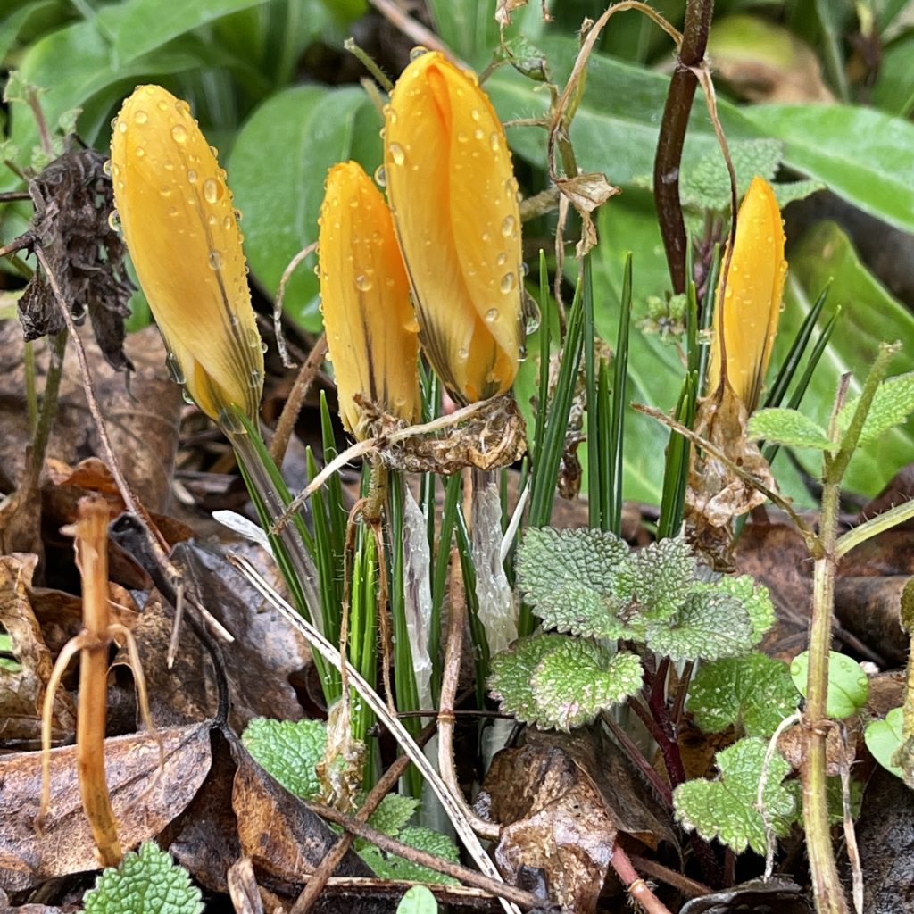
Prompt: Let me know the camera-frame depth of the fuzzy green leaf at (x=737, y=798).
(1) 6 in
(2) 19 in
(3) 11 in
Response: (1)

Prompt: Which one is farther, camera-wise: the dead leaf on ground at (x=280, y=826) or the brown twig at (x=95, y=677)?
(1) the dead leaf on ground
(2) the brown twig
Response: (1)

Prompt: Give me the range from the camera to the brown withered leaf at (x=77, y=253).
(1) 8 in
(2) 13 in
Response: (1)

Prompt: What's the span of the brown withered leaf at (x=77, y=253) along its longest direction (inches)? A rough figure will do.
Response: 1 in

